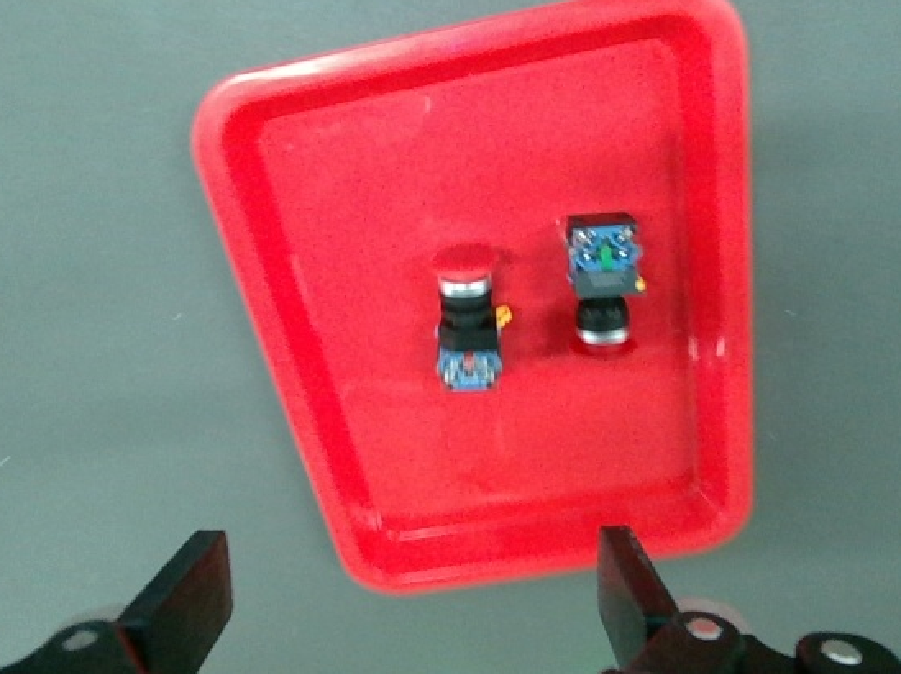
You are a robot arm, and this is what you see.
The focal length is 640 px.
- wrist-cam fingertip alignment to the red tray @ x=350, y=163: 46 millimetres to the left / 135 millimetres up
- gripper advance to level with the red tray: 186 millimetres
